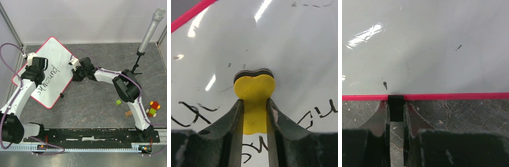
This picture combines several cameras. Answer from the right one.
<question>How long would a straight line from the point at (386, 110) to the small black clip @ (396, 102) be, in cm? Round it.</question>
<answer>It's about 2 centimeters.</answer>
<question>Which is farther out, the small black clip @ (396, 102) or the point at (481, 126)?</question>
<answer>The point at (481, 126).</answer>
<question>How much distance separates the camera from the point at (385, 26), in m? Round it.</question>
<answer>Estimated at 0.12 meters.</answer>
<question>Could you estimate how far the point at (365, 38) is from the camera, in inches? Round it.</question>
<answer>5 inches.</answer>
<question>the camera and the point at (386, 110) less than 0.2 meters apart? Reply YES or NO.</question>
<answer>YES.</answer>
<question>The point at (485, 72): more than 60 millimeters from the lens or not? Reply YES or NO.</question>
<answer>YES.</answer>
